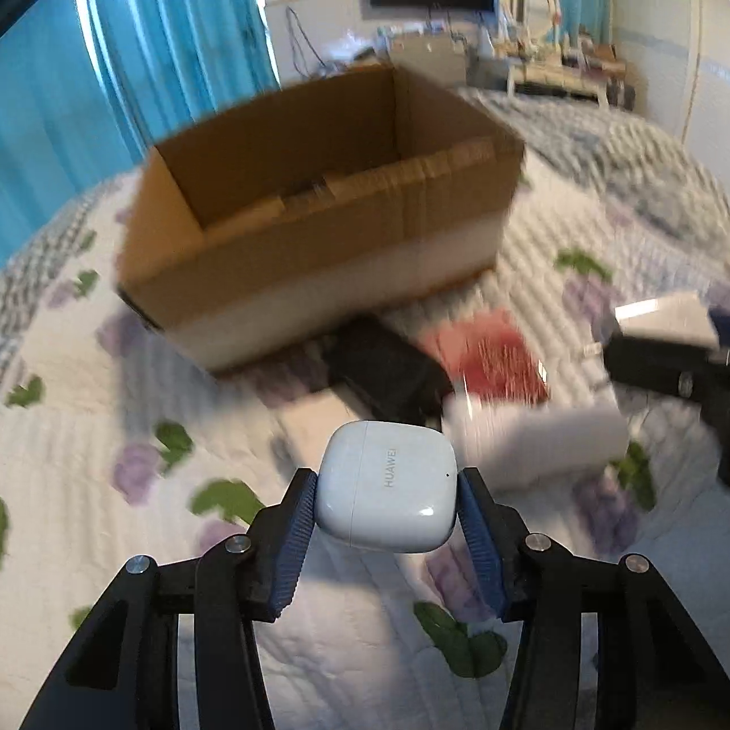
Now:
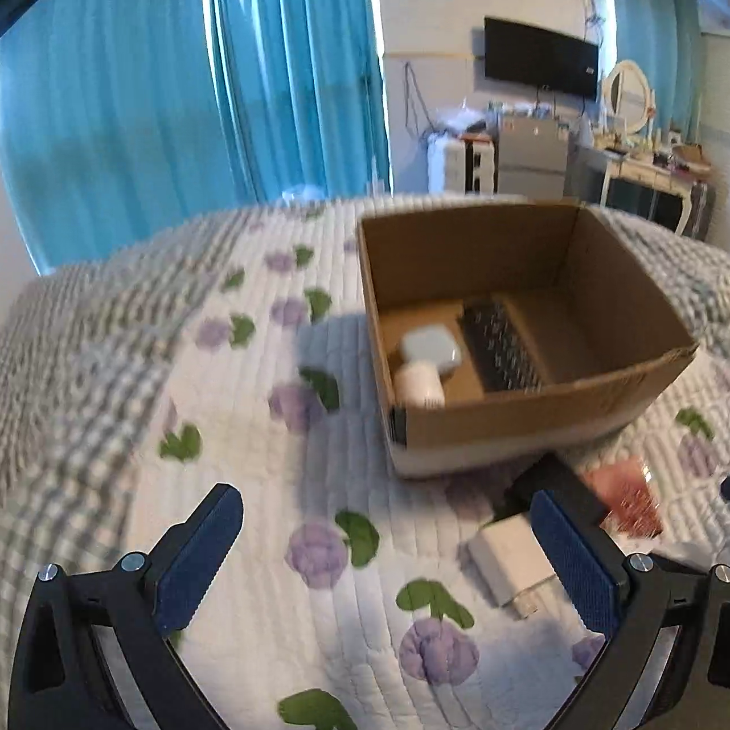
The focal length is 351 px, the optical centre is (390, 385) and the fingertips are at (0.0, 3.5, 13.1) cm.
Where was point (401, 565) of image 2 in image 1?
[202, 468]
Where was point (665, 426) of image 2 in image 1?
[540, 271]
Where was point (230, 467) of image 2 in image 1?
[65, 404]
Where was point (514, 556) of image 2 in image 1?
[315, 441]
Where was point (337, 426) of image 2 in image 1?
[152, 343]
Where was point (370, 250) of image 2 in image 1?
[174, 171]
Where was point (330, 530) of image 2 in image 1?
[148, 445]
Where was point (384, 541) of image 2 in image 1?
[198, 447]
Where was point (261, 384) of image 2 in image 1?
[94, 324]
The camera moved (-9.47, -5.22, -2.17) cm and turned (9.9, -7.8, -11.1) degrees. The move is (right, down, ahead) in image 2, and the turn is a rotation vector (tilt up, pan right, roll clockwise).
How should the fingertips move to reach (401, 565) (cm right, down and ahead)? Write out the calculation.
Same point in image 1: (202, 468)
Lens distortion: too large to triangulate
Estimated depth ≈ 19.1 cm
Right of the camera ≈ 0.7 cm
Down from the camera ≈ 10.9 cm
Offset = (right, down, depth) - fingertips = (0.7, 10.9, 19.1) - (0.0, 3.5, 13.1) = (0.7, 7.4, 6.0) cm
Between the fingers? no
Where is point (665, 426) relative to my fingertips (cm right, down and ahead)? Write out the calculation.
Same point in image 1: (540, 271)
Lens distortion: too large to triangulate
Estimated depth ≈ 23.8 cm
Right of the camera ≈ 24.4 cm
Down from the camera ≈ 3.7 cm
Offset = (right, down, depth) - fingertips = (24.4, 3.7, 23.8) - (0.0, 3.5, 13.1) = (24.4, 0.2, 10.7) cm
Between the fingers? no
